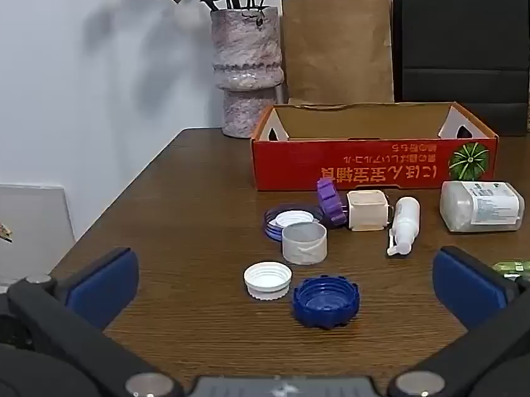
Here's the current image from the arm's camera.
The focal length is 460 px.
> To get the brown paper bag at pixel x=336, y=37 onto the blue cap at pixel x=325, y=300, is the required image direction down or up?
Down
> Does the blue cap at pixel x=325, y=300 measure under 2.5 centimetres across? True or false?
False
> In camera depth, does carrying the blue cap at pixel x=325, y=300 to the brown paper bag at pixel x=336, y=37 take it farther from the lens or closer to the lens?
Farther
